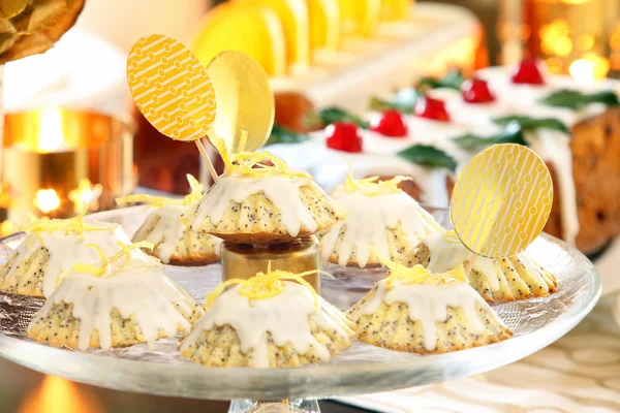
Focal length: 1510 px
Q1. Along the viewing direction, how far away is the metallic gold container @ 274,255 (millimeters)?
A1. 699 millimeters

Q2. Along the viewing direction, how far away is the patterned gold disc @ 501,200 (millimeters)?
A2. 675 millimeters

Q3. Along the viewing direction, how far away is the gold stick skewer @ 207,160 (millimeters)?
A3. 715 millimeters

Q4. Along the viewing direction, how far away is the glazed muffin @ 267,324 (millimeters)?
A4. 634 millimeters

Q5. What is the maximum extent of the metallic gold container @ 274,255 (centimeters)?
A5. 4.5 centimeters

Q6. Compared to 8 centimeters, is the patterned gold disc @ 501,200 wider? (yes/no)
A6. No

